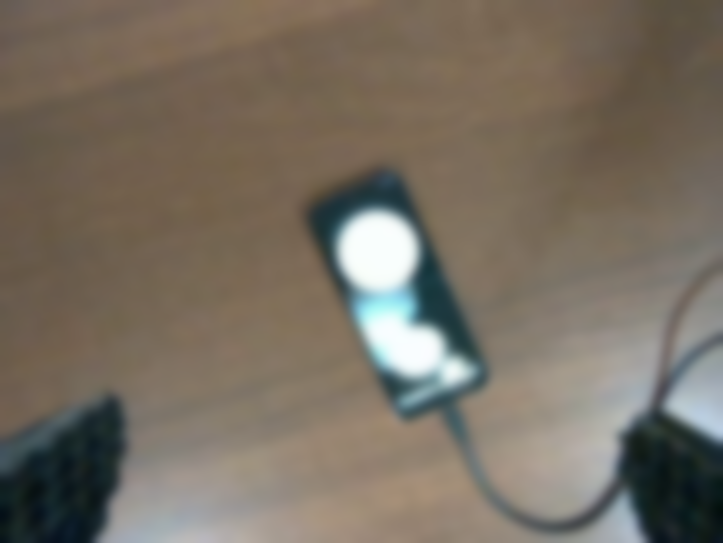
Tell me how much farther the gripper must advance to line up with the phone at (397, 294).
25.4 centimetres.
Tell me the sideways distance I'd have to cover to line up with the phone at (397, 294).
0.9 centimetres to the right.
